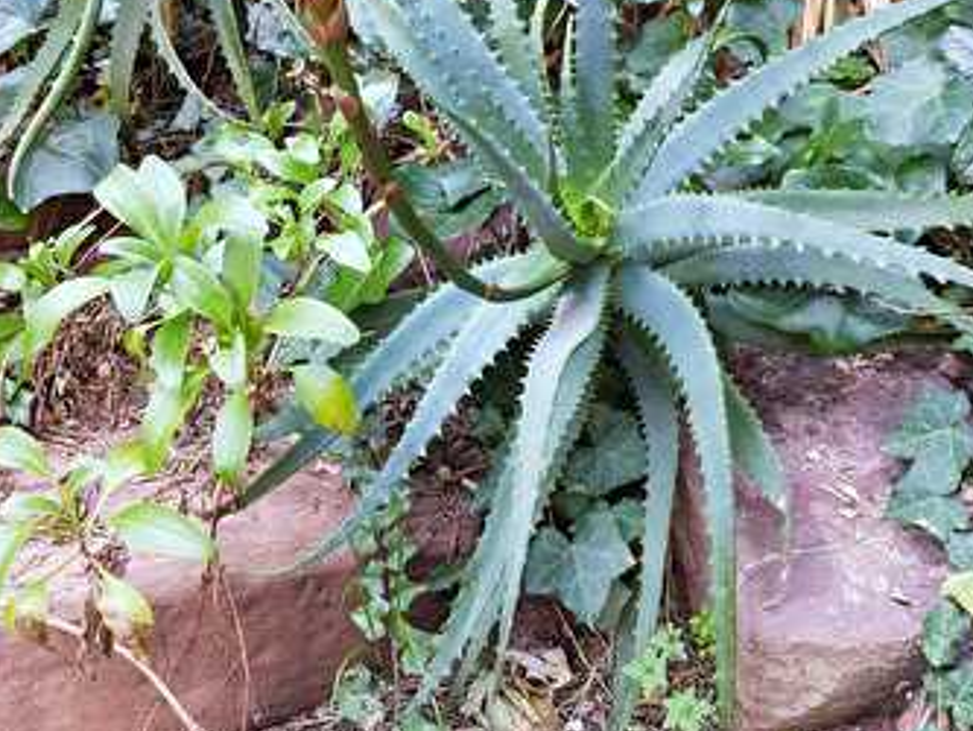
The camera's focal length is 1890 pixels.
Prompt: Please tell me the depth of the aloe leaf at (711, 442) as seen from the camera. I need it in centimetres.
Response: 138.4 centimetres

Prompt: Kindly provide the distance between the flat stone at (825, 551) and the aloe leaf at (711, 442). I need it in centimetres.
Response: 22.4 centimetres

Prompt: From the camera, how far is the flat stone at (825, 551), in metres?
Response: 1.544 metres

